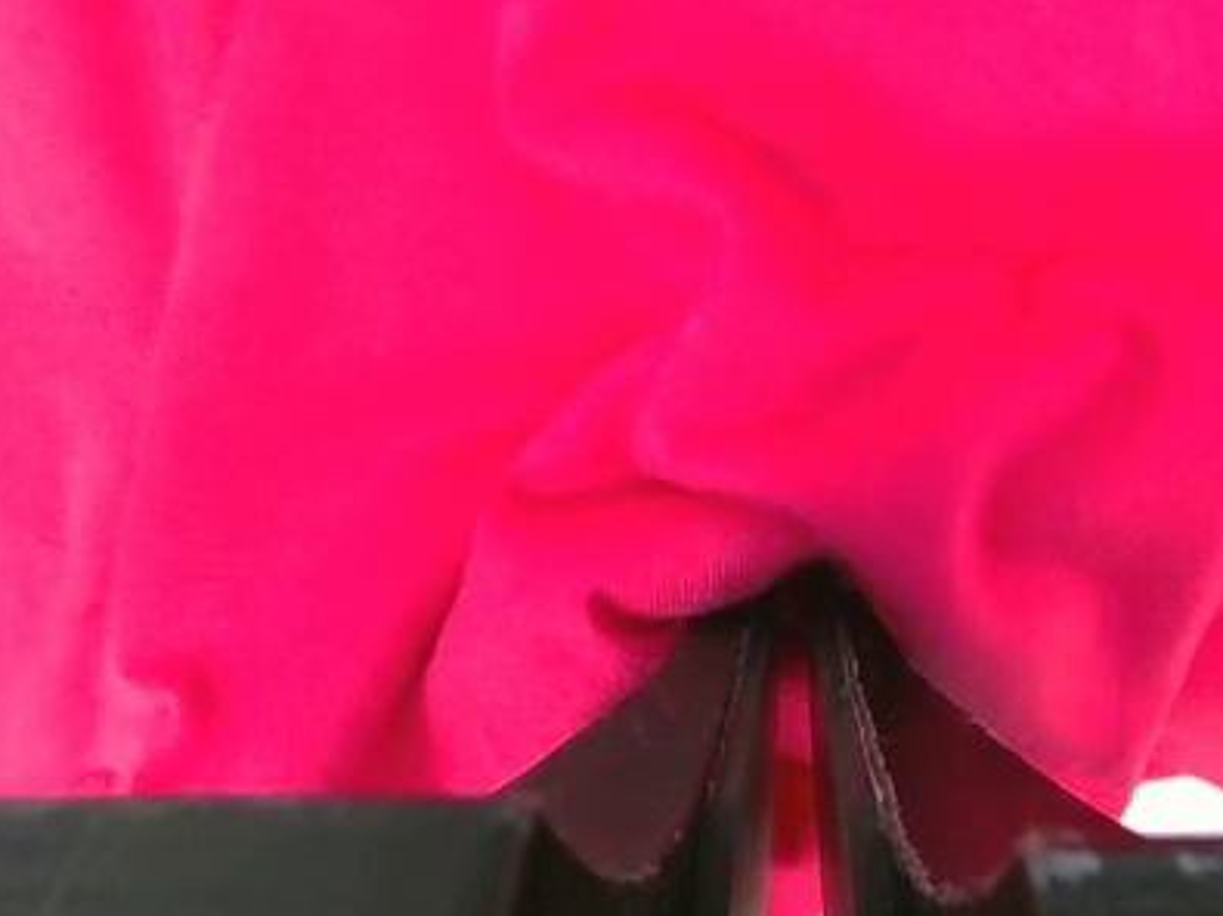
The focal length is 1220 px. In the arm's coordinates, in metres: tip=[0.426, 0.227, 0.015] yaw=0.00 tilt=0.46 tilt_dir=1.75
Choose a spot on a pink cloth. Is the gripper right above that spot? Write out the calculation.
Pink cloth: pixel (441, 184)
Where the gripper would land: (787, 595)
Error right in the picture ≈ -0.035 m
Error up in the picture ≈ 0.051 m
Picture right, in the arm's axes = (cos(yaw), sin(yaw)) = (cos(0.00), sin(0.00)) = (1.000, 0.000)
Picture up, in the arm's axes = (-sin(yaw), cos(yaw)) = (0.000, 1.000)
Move = error right * picture right + error up * picture up = -0.035 * (1.000, 0.000) + 0.051 * (0.000, 1.000) = (-0.035, 0.051) m
Target = tip + move = (0.426, 0.227) + (-0.035, 0.051) = (0.391, 0.278) m
Length of the move = sqrt((-0.035)^2 + 0.051^2) = 0.062 m
Lined up (within 0.02 m)? 0.062 >= 0.02, so no
